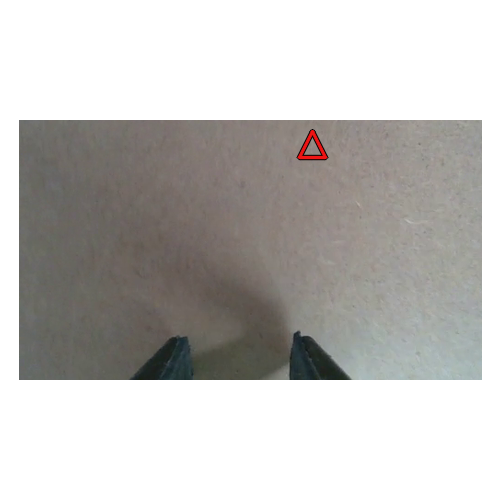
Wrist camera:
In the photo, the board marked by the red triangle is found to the right of the gripper.
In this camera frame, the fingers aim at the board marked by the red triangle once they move up.
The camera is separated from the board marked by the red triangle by 108 mm.
